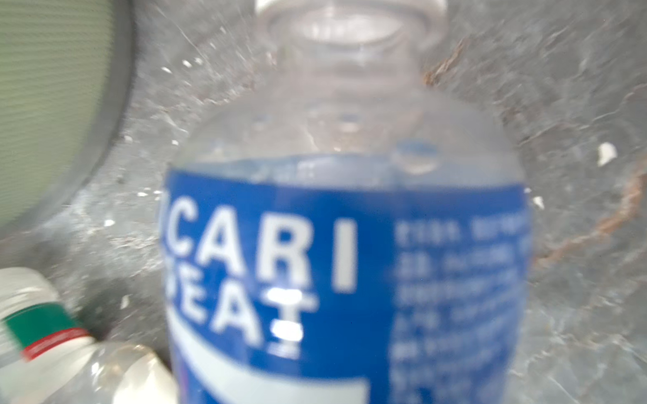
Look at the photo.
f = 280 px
The distance from the camera to pixel (142, 11) is 17.2 centimetres.
The distance from the camera to pixel (56, 246) is 17.4 centimetres.
The distance from the camera to pixel (212, 89) is 16.4 centimetres.
